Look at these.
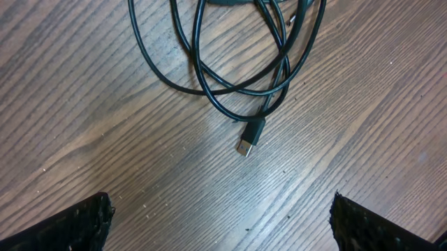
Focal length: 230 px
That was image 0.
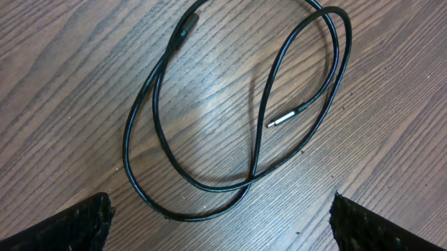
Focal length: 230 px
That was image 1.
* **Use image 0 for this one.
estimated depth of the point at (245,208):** 9.0 inches.
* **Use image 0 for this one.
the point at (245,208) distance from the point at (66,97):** 7.5 inches.
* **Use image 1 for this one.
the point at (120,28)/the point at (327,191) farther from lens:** The point at (327,191).
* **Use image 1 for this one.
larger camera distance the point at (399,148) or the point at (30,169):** The point at (399,148).
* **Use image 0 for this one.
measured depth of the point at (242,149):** 8.5 inches.
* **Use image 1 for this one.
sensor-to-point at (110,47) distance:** 7.6 inches.
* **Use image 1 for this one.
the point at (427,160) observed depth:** 10.5 inches.
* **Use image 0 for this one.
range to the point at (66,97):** 7.3 inches.
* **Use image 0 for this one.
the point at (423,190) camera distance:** 10.7 inches.
